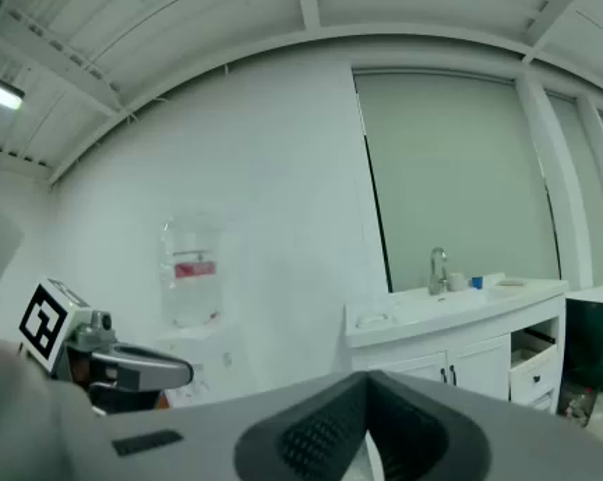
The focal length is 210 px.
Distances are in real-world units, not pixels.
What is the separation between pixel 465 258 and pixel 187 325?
5.309 ft

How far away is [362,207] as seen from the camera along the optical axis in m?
1.186

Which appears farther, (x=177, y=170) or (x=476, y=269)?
(x=177, y=170)

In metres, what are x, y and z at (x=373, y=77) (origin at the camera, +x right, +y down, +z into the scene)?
(0.510, -1.403, 1.503)

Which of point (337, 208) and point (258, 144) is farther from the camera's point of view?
point (258, 144)

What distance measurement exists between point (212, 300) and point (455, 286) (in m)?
1.237

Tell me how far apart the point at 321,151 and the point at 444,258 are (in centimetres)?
97.3

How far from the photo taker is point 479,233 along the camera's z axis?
3.645ft

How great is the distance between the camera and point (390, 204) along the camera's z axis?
129.1cm

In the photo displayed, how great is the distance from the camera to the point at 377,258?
1121mm

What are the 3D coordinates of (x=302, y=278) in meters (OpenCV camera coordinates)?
(0.000, 0.216, 1.220)

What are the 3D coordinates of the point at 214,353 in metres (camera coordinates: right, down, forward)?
(-0.371, 0.436, 0.789)

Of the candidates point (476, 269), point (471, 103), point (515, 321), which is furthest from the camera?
point (471, 103)

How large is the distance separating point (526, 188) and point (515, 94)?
43.48 inches

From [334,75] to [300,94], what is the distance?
290 mm

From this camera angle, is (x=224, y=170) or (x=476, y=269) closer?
(x=476, y=269)

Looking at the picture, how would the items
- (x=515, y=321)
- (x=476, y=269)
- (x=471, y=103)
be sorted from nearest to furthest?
(x=515, y=321)
(x=476, y=269)
(x=471, y=103)

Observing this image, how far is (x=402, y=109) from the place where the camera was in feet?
4.554

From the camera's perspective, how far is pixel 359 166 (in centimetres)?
122.7

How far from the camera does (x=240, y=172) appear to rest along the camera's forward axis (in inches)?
56.37

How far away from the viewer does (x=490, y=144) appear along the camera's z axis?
3.861ft

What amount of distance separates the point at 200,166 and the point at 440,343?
1.795 metres

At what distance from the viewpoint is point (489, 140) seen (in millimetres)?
1184
